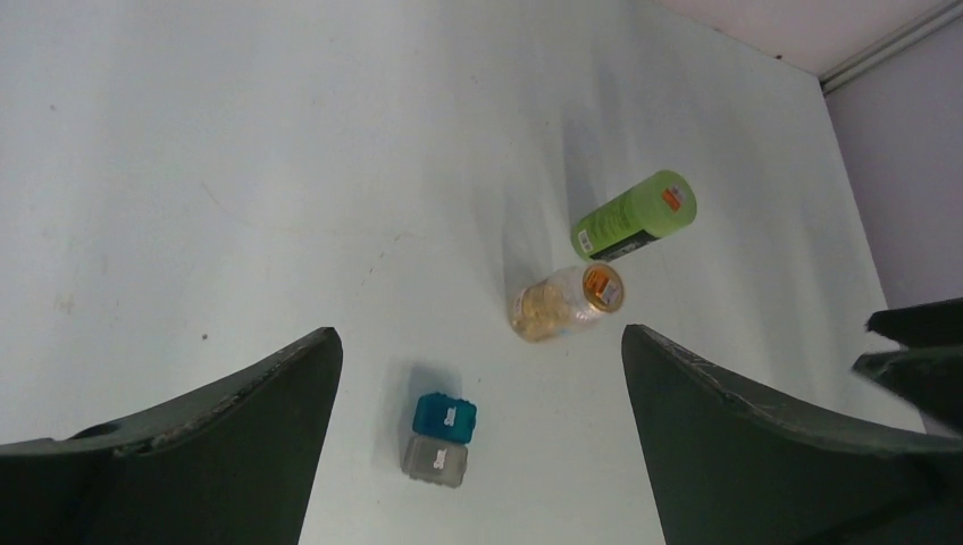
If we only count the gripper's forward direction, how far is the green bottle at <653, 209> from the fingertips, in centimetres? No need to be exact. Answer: About 20 centimetres, forward only.
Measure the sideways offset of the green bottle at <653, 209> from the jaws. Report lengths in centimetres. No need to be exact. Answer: For the green bottle at <653, 209>: 13 centimetres to the right.
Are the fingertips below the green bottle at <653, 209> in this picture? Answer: Yes.
